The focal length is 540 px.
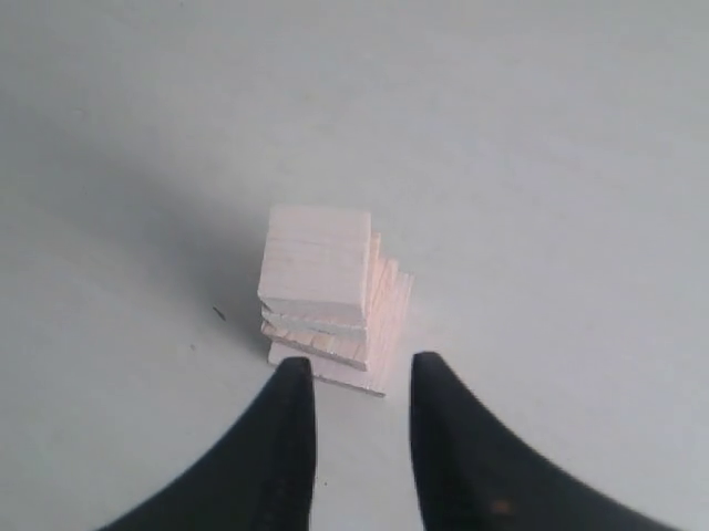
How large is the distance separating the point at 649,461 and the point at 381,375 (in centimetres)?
21.3

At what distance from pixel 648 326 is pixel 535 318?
0.08 meters

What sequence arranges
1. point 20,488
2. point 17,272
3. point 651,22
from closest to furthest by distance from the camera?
point 20,488, point 17,272, point 651,22

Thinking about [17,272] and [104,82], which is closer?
[17,272]

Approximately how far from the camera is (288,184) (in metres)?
0.47

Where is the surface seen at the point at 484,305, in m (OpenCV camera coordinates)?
(0.104, 0.049, 0.432)

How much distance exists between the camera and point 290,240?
0.21 m

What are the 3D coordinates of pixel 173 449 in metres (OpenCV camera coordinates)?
(-0.134, 0.154, 0.411)

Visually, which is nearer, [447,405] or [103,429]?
[447,405]

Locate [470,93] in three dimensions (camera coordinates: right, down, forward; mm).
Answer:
(105, -135, 491)

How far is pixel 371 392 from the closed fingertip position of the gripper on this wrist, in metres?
0.26

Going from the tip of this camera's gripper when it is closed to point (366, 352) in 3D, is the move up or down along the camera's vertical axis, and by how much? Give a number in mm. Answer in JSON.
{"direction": "down", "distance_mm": 23}

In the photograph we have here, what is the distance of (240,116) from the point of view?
1.623 ft

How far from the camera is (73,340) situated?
0.44 metres

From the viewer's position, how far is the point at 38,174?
0.49m

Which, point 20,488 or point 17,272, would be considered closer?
point 20,488

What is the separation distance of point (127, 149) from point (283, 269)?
342 millimetres

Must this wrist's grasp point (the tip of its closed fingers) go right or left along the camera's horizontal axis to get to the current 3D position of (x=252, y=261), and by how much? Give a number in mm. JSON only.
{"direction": "left", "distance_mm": 85}

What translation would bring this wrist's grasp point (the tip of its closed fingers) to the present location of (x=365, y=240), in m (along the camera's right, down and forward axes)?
(0.003, -0.035, 0.093)

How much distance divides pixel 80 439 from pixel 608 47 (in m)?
0.55

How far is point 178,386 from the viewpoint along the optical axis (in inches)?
16.72

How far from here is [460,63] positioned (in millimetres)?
501

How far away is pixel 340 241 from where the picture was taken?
0.21m

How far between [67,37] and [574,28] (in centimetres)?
47.9

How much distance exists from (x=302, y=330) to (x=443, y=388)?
0.19m

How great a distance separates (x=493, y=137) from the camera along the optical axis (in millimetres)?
477

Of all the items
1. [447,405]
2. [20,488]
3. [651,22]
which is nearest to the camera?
[447,405]
